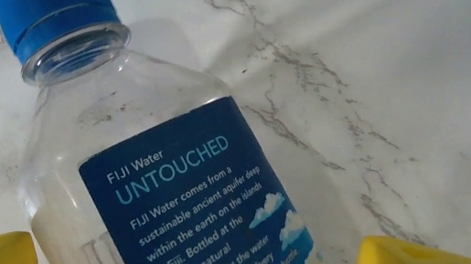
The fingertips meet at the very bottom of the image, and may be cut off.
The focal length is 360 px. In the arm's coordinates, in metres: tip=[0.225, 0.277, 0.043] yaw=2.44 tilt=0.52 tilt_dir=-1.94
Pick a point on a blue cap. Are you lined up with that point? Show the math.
Blue cap: at (53, 6)
Where the gripper would land: (196, 253)
Offset right in the picture ≈ -0.034 m
Offset up in the picture ≈ 0.062 m
Picture right, in the arm's axes = (cos(yaw), sin(yaw)) = (cos(2.44), sin(2.44)) = (-0.764, 0.645)
Picture up, in the arm's axes = (-sin(yaw), cos(yaw)) = (-0.645, -0.764)
Move = offset right * picture right + offset up * picture up = -0.034 * (-0.764, 0.645) + 0.062 * (-0.645, -0.764) = (-0.014, -0.069) m
New position = tip + move = (0.225, 0.277) + (-0.014, -0.069) = (0.211, 0.208) m
Distance to move = sqrt((-0.014)^2 + (-0.069)^2) = 0.070 m
Lined up (within 0.02 m)? 0.070 >= 0.02, so no
